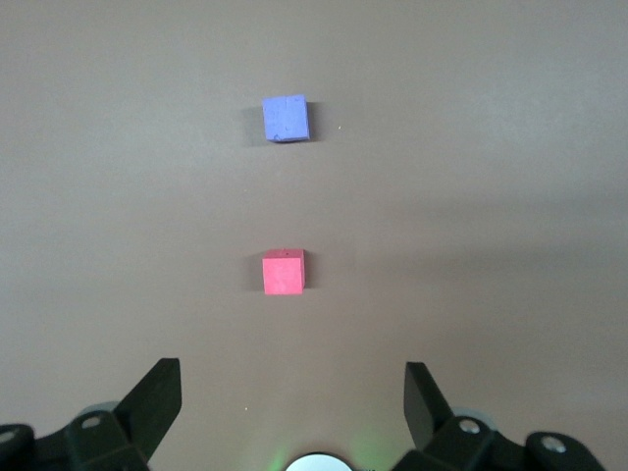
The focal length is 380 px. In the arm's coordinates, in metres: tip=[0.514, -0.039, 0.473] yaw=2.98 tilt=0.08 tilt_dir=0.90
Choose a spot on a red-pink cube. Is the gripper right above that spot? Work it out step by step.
Red-pink cube: pixel (282, 264)
Spot straight below the gripper: (321, 232)
Offset right in the image ~ -0.061 m
Offset up in the image ~ -0.042 m
Image right, in the arm's axes = (cos(yaw), sin(yaw)) = (cos(2.98), sin(2.98)) = (-0.987, 0.161)
Image up, in the arm's axes = (-sin(yaw), cos(yaw)) = (-0.161, -0.987)
Move = offset right * image right + offset up * image up = -0.061 * (-0.987, 0.161) + (-0.042) * (-0.161, -0.987) = (0.067, 0.032) m
Target = tip + move = (0.514, -0.039) + (0.067, 0.032) = (0.581, -0.007) m
Length of the move = sqrt(0.067**2 + 0.032**2) = 0.074 m
Lined up (within 0.02 m)? 0.074 >= 0.02, so no
